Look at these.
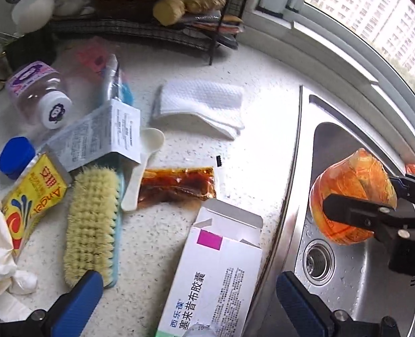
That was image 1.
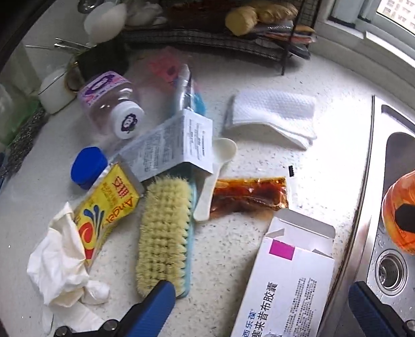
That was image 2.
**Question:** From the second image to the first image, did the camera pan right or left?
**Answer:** right

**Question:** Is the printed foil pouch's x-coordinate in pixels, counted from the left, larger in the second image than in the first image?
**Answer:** yes

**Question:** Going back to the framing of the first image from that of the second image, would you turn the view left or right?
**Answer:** right

